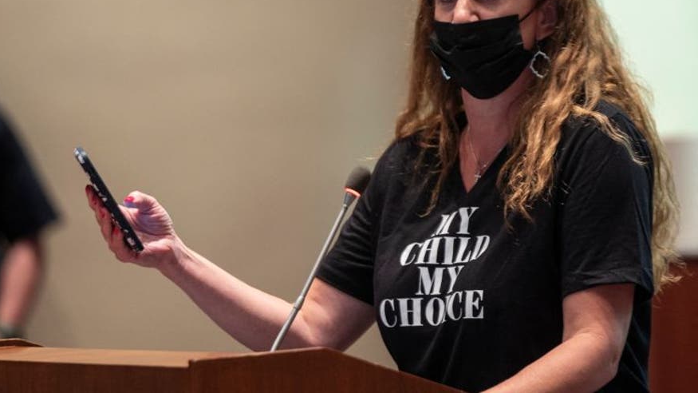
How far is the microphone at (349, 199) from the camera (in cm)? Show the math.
Edges: (366, 165), (272, 351)
Real size across the line of sight ≈ 31.1 cm
Size in pixels = √((366 - 272)² + (351 - 165)²) = 208 px
Focal length ≈ 3300 px
Depth = focal length × real size / size in pixels = 3300 × 31.1 / 208 = 493.4 cm
